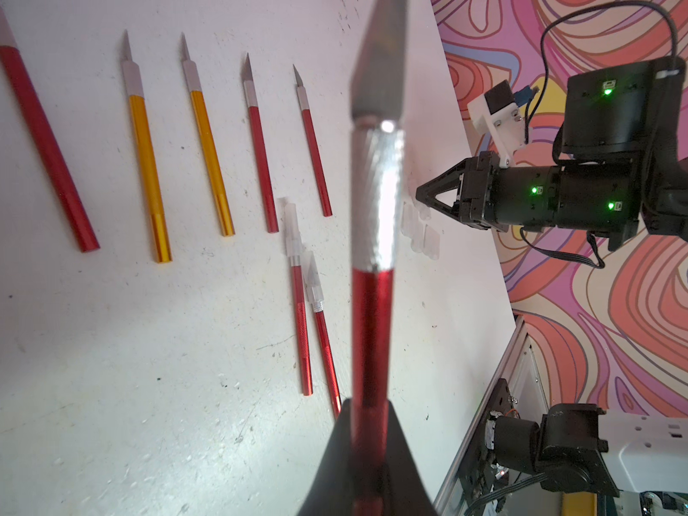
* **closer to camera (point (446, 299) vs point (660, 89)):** point (660, 89)
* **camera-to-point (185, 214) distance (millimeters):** 190
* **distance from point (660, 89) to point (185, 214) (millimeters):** 353
